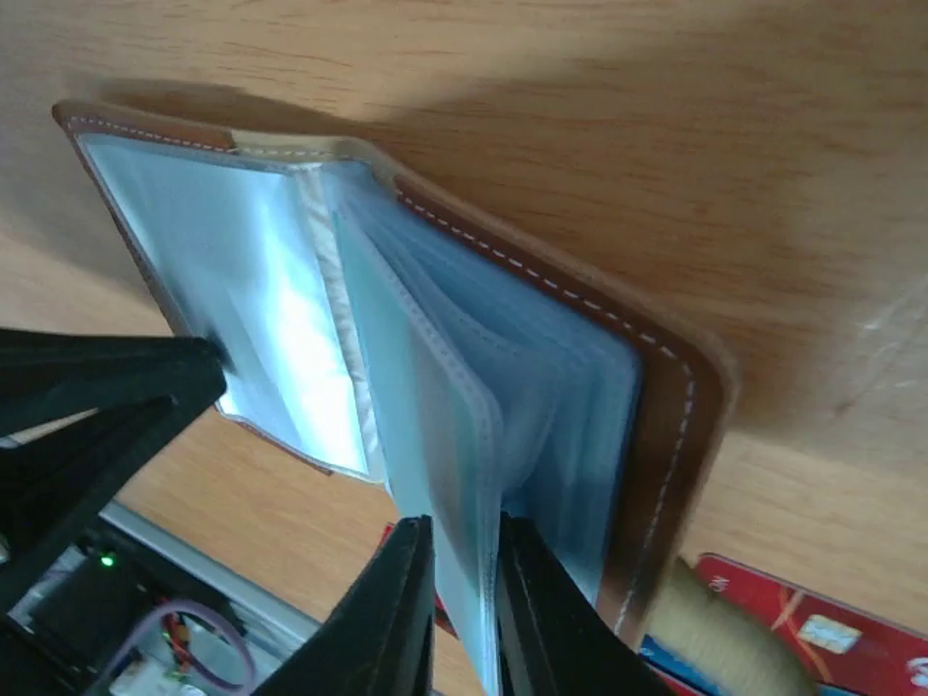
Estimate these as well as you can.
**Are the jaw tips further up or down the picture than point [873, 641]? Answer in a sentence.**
The jaw tips are further up in the picture.

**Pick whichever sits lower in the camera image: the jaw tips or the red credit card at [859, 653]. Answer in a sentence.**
The red credit card at [859, 653] is lower in the camera image.

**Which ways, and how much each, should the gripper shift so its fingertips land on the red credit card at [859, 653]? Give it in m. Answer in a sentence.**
To touch the red credit card at [859, 653], the robot must shift its gripper 0.082 m to the right, 0.037 m down and 0.007 m forward.

